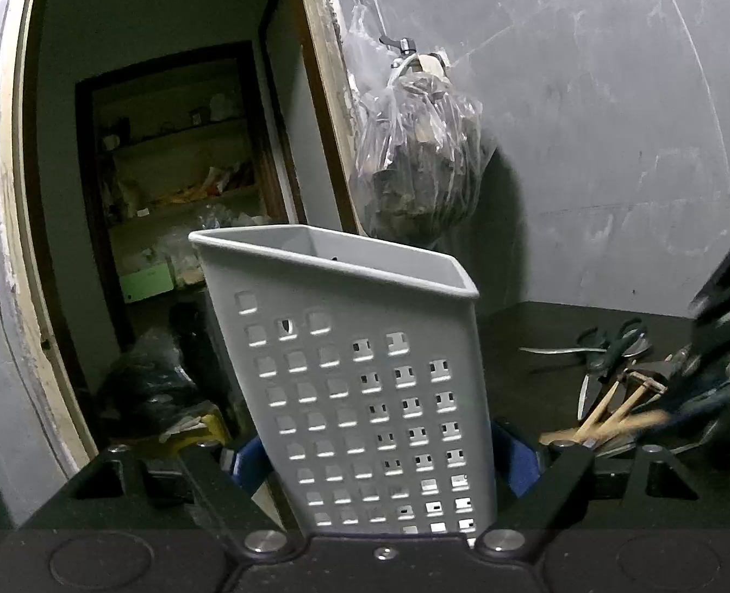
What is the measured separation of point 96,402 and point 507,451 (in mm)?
1730

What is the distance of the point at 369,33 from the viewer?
0.714 metres

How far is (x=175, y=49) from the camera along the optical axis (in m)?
1.623

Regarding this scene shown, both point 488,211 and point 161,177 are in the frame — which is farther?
point 161,177

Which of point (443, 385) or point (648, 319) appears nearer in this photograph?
point (443, 385)

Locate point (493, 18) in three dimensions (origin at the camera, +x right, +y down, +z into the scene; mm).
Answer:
(191, -438, 504)

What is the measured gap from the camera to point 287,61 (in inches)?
58.36

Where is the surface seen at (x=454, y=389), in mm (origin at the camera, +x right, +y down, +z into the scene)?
(24, 25, 105)

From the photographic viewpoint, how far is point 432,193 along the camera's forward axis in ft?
1.676

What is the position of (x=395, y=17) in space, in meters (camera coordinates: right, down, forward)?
(0.057, -0.598, 0.718)

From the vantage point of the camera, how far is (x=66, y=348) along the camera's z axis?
66.0 centimetres

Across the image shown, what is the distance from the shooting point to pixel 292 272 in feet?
0.329

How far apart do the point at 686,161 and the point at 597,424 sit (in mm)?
320

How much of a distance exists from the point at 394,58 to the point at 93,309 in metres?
1.642

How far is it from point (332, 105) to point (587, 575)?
873 millimetres

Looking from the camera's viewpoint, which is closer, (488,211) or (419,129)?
(419,129)

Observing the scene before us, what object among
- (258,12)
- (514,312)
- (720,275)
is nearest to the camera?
(720,275)

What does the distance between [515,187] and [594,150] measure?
165mm

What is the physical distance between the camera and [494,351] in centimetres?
44.4

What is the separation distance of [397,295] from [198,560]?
0.240ft

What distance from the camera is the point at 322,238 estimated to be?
219mm

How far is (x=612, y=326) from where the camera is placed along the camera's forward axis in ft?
1.347

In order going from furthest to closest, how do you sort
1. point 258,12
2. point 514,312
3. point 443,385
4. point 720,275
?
point 258,12 → point 514,312 → point 720,275 → point 443,385
